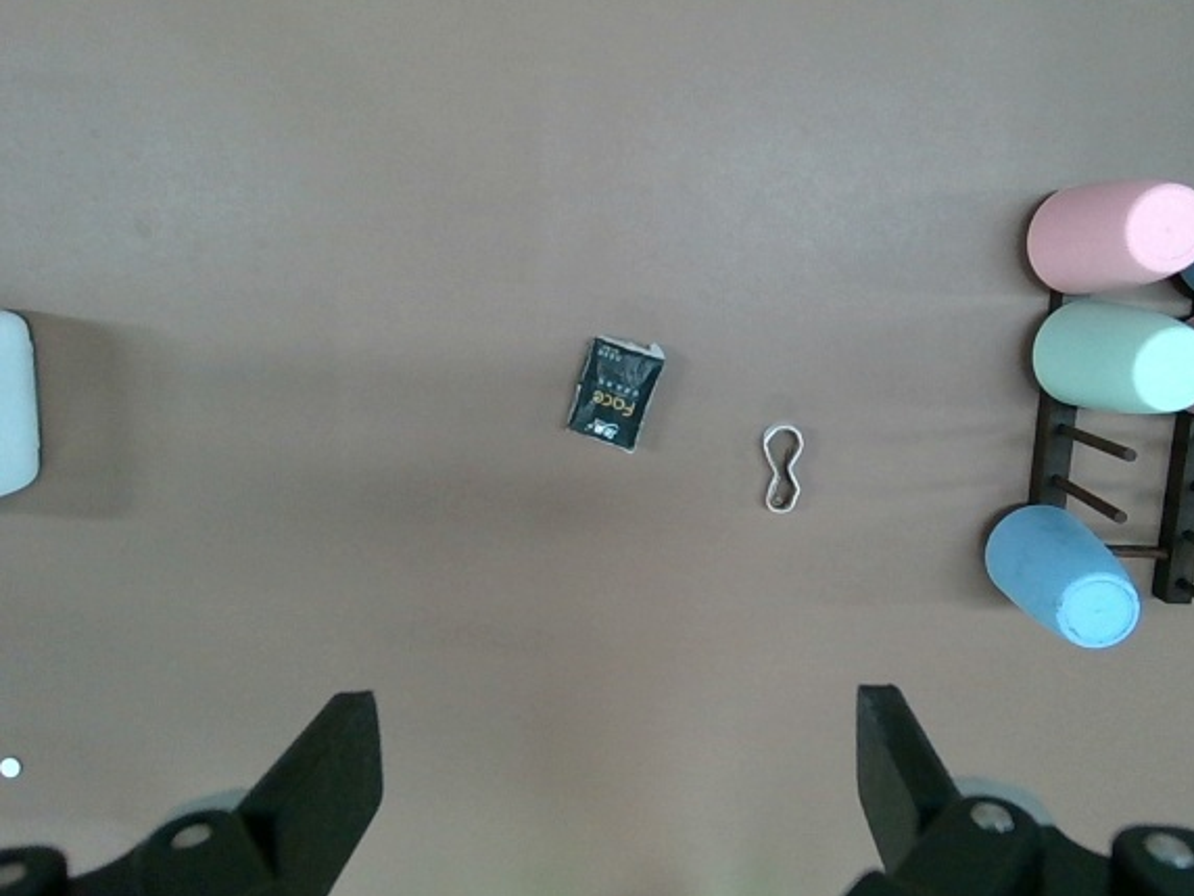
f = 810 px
[request] A curtain drawn sideways across the camera's view hides the black snack packet at <618, 379> sooner than the teal cylinder at <1115, 358>. Was it drawn from the right or left?
[reply] left
[request] In the picture, is moving to the teal cylinder at <1115, 358> from the centre a move towards or away from the right edge?
[reply] towards
